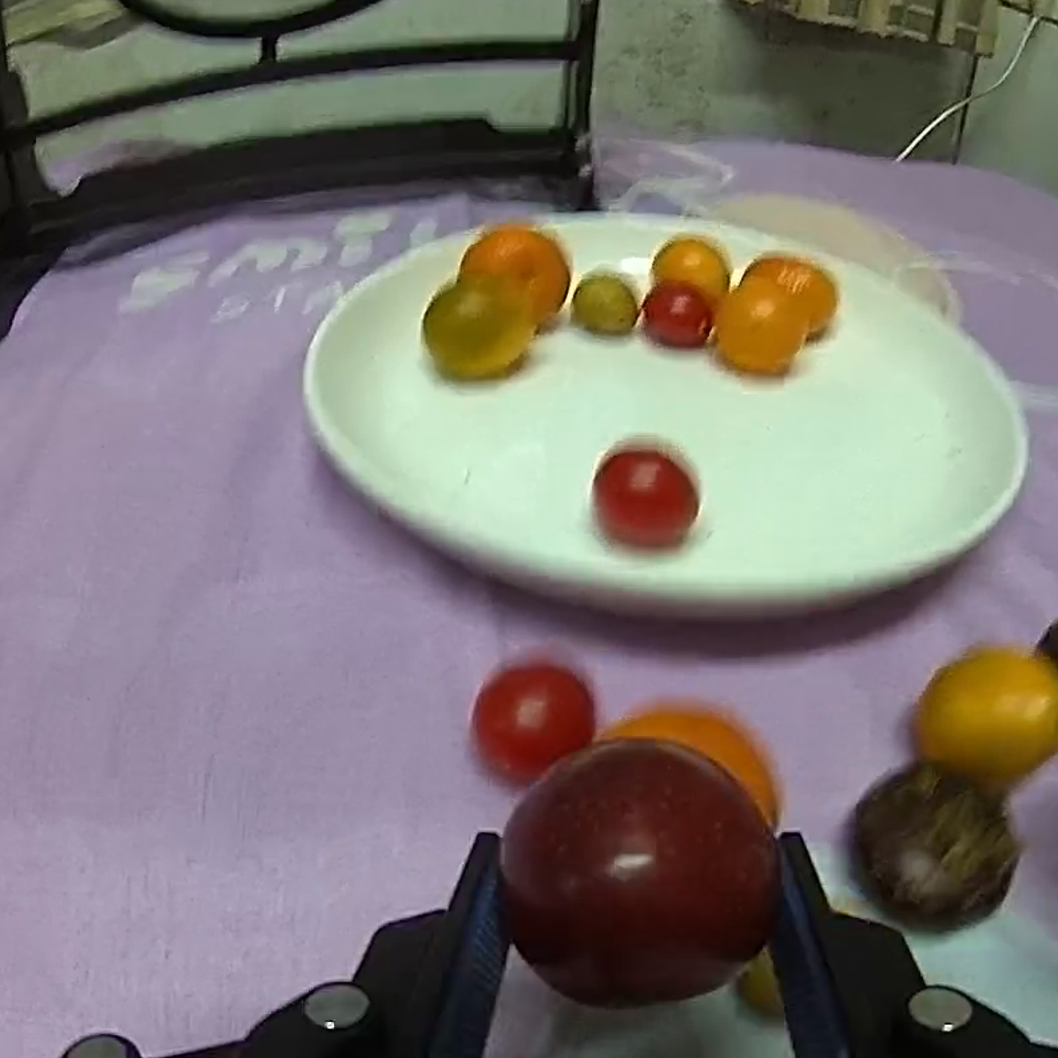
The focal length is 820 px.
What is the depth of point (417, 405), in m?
0.28
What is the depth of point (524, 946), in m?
0.10
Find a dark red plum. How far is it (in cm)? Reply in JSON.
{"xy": [637, 868], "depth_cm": 9.4}
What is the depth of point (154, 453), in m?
0.26
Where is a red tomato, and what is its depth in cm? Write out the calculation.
Location: (533, 716)
Endpoints: (475, 753), (584, 679)
Size in the image = √((584 − 475)² + (753 − 679)²) = 132 px
Real size ≈ 3.0 cm
Distance = focal length × real size / size in the image = 820 × 3.0 / 132 = 18.6 cm
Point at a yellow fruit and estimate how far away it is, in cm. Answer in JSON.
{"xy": [993, 712], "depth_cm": 18.6}
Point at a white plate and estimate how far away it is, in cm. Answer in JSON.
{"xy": [768, 517], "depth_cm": 25.9}
